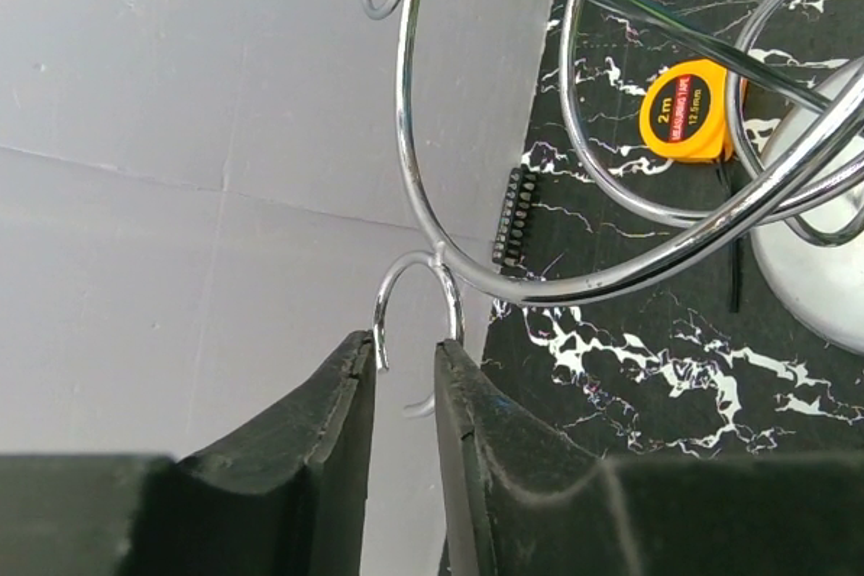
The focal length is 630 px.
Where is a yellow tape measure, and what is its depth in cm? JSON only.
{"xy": [682, 120], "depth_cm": 35.8}
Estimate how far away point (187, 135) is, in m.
0.378
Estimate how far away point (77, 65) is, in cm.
34.3
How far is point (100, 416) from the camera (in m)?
0.384
